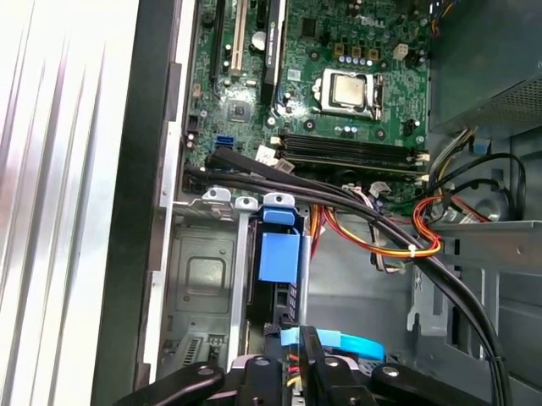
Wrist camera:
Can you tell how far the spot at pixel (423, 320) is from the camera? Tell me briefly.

Measured from the camera, the spot at pixel (423, 320) is 28.9 cm away.

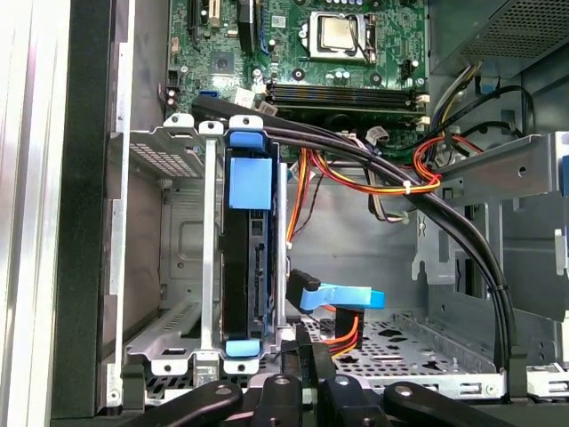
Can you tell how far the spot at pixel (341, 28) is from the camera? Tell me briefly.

Measured from the camera, the spot at pixel (341, 28) is 32.8 cm away.

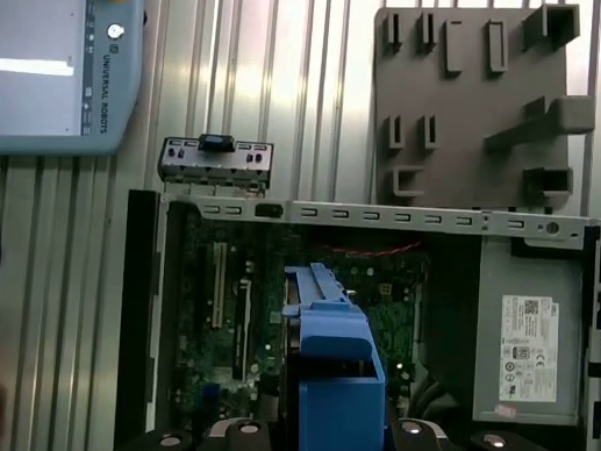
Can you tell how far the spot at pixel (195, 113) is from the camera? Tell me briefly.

Measured from the camera, the spot at pixel (195, 113) is 49.5 cm away.

